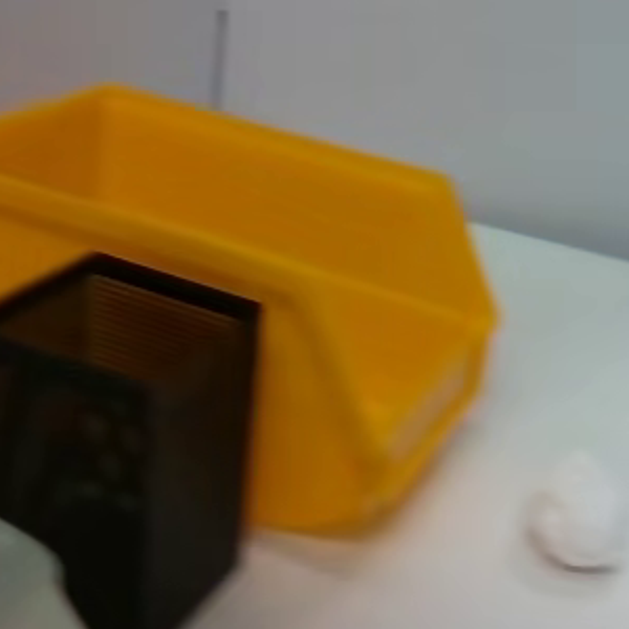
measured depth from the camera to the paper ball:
510 mm.
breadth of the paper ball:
40 mm.
